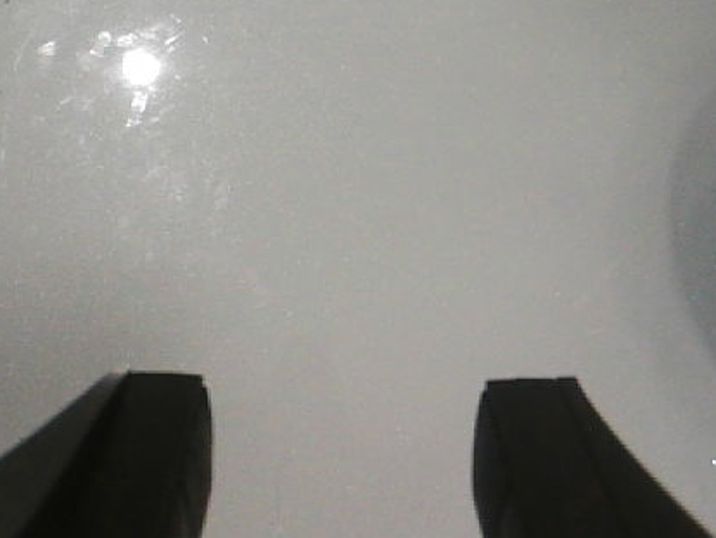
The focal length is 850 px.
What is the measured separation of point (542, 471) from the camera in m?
0.094

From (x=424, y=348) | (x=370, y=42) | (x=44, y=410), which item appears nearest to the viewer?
(x=44, y=410)

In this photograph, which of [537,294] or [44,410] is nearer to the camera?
[44,410]

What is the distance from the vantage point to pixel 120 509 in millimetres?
88

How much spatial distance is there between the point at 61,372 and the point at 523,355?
0.151 m

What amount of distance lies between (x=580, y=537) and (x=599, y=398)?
0.215 m

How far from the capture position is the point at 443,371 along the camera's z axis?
286 millimetres

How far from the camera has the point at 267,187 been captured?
0.972 ft

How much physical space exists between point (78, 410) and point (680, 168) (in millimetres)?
272

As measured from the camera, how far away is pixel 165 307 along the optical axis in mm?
280

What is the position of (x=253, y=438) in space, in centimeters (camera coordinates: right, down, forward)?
(-3.3, 5.4, 27.2)

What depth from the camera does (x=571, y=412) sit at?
4.13 inches

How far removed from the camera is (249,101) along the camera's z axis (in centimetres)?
30.5

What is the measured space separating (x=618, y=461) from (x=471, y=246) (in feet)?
0.678

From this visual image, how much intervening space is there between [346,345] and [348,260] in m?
0.030

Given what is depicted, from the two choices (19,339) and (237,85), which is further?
(237,85)

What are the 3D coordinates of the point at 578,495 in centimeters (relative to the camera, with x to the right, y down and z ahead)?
(2.3, 2.4, 9.0)

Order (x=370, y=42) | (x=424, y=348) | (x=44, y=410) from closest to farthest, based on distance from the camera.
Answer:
(x=44, y=410), (x=424, y=348), (x=370, y=42)

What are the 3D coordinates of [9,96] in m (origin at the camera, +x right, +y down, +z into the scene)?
(-0.121, -0.060, 0.294)

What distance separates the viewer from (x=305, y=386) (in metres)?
0.278

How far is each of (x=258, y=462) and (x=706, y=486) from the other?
14.8 cm

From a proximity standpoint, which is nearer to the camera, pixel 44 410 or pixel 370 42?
pixel 44 410

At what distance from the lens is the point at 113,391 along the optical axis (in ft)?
0.351
